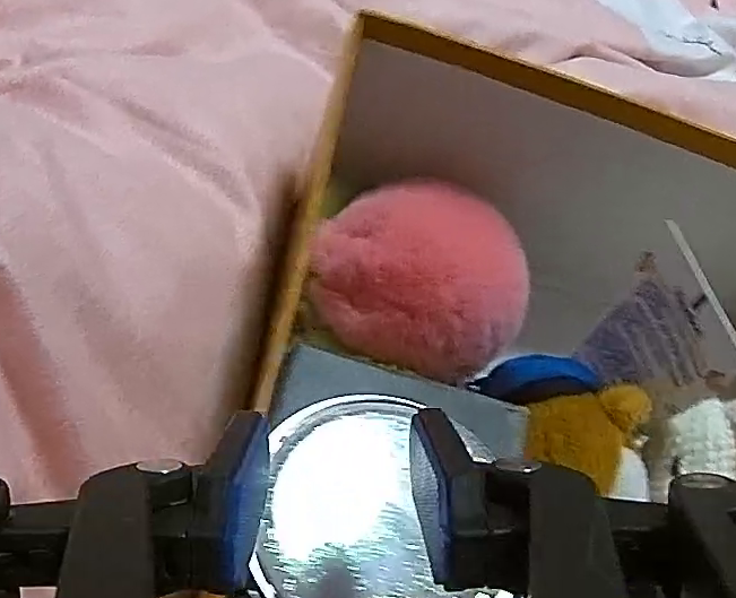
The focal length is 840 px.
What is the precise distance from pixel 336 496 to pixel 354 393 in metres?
0.040

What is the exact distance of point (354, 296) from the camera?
30.8 centimetres

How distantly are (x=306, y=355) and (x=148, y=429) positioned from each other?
54 millimetres

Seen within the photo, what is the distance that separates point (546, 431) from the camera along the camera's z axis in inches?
10.54

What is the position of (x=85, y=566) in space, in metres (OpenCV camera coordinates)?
(-0.028, 0.027, 0.079)

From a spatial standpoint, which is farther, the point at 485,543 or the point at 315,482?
the point at 315,482

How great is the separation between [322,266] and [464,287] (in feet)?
0.175

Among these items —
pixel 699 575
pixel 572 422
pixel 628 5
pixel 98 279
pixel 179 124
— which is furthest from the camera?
pixel 628 5

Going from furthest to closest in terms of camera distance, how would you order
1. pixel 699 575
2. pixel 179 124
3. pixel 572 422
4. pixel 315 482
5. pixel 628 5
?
1. pixel 628 5
2. pixel 179 124
3. pixel 572 422
4. pixel 315 482
5. pixel 699 575

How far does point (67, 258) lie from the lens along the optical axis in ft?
0.756

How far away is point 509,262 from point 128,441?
15.7 centimetres

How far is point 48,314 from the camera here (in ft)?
0.716

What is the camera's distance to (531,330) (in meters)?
0.374

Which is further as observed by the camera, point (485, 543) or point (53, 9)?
point (53, 9)

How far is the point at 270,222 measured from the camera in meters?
0.306

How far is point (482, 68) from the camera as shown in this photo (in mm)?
298

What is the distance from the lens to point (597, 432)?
263mm

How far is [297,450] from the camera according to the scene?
0.198m

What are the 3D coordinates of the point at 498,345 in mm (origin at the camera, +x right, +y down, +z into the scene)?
(48, 18, 314)

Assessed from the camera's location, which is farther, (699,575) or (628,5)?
(628,5)

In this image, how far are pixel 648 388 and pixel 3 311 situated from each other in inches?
8.31

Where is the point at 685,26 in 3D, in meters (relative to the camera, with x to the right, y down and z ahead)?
(0.274, -0.229, 0.661)
